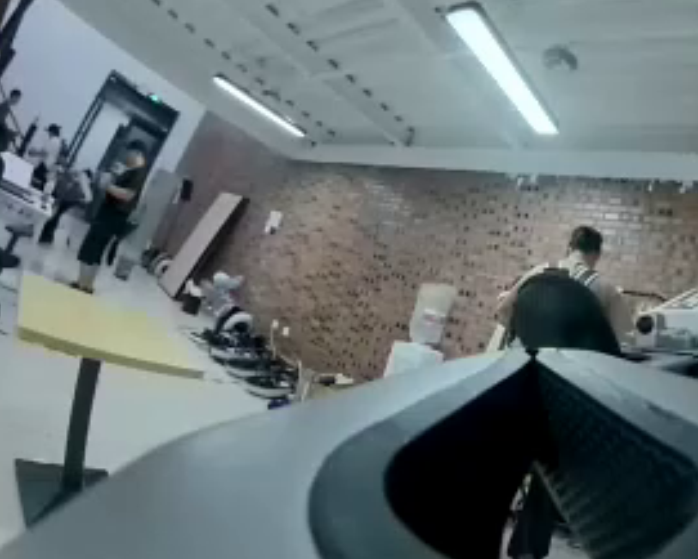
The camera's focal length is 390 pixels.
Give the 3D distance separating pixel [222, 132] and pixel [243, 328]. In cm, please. 489.2 centimeters
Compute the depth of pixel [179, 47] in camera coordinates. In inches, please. 166.2 inches
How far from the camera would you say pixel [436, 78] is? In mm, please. 2857 millimeters
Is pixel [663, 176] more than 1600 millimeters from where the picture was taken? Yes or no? Yes
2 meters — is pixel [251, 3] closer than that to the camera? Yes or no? No
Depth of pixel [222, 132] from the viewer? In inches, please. 325.2 inches
